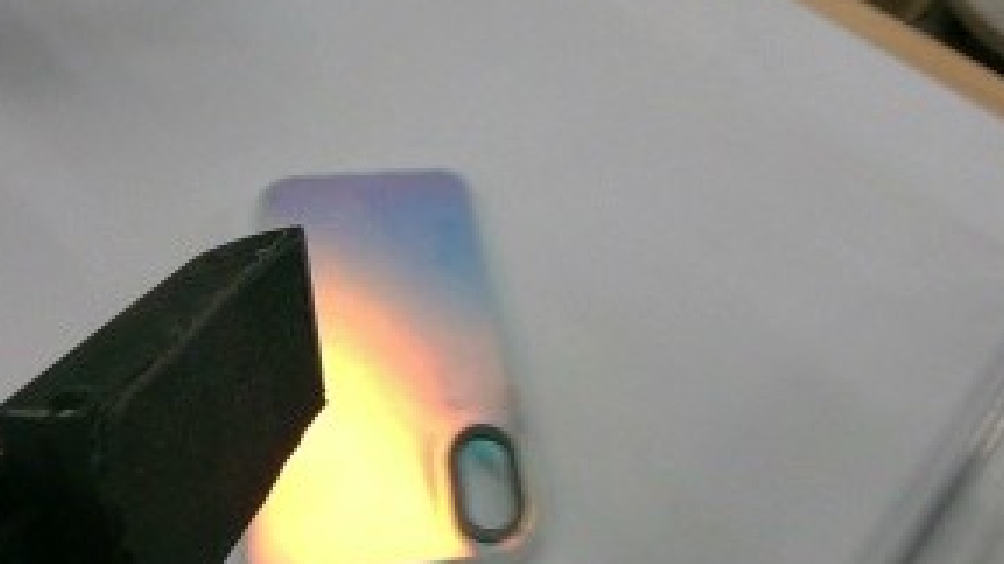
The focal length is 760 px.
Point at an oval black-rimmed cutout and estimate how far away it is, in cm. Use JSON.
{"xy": [484, 439], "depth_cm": 21.8}
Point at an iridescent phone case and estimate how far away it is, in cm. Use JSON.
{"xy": [397, 509], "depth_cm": 20.2}
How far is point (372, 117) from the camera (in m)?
0.32
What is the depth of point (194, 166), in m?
0.28
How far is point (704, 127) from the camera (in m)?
0.36
